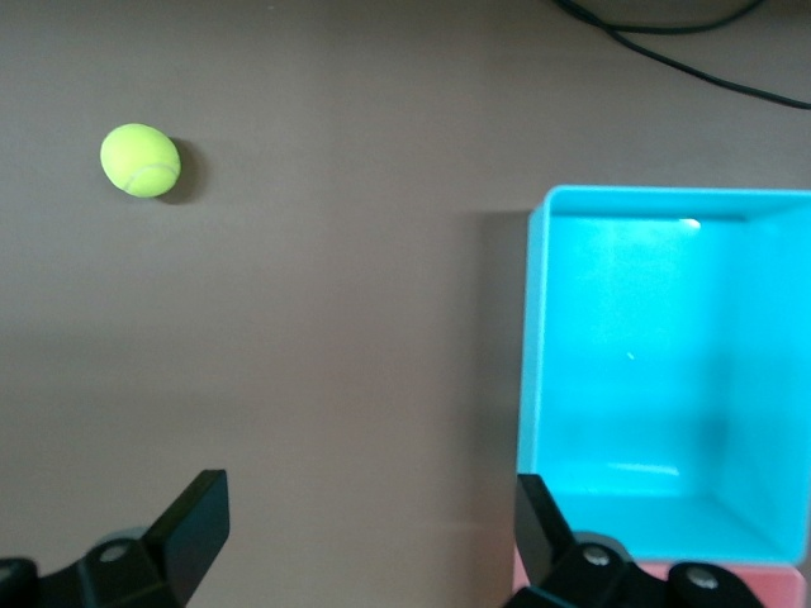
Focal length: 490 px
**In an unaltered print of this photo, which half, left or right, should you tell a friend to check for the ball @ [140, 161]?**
left

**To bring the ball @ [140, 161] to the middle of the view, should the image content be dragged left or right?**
right

